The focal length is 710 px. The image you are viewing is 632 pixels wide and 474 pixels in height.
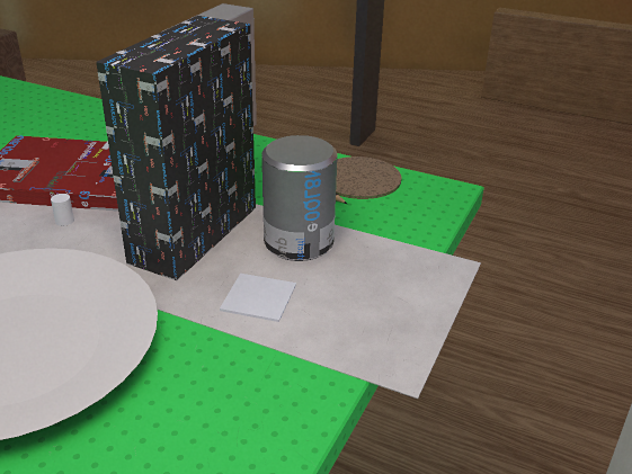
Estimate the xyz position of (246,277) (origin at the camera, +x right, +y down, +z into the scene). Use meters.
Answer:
(-0.069, 0.040, 0.700)

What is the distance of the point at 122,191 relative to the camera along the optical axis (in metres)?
0.668

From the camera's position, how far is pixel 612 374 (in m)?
1.919

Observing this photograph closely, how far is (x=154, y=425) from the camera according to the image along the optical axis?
547 mm

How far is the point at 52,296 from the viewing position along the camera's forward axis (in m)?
0.668

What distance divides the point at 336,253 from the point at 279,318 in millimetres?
121

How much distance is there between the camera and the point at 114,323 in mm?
631

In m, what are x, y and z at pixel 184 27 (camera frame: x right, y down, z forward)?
(-0.127, -0.203, 0.684)

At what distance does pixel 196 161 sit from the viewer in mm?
673

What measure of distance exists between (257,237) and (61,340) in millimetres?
235

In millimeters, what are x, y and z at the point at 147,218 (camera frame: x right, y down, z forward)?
(-160, -17, 672)

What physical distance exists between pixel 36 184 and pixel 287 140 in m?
0.313

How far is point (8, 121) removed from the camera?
100.5cm

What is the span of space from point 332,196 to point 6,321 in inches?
12.81

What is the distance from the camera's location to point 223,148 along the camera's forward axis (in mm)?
713

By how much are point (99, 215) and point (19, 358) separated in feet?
0.771

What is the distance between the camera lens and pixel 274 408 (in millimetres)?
565
